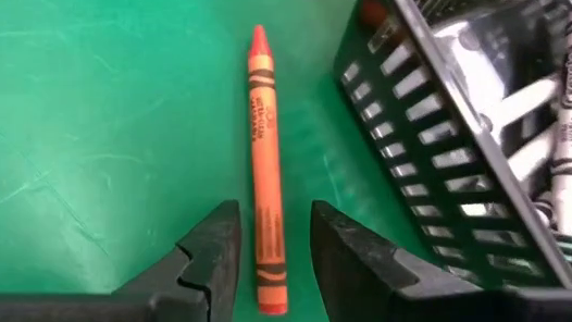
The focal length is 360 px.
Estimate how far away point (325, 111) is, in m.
0.123
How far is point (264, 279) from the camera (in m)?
0.102
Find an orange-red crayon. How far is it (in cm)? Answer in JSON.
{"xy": [266, 174], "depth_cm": 10.7}
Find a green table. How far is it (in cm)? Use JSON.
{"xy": [45, 131], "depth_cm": 10.3}
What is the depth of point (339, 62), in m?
0.116
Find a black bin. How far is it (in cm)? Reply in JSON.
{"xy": [446, 153], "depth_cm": 8.3}
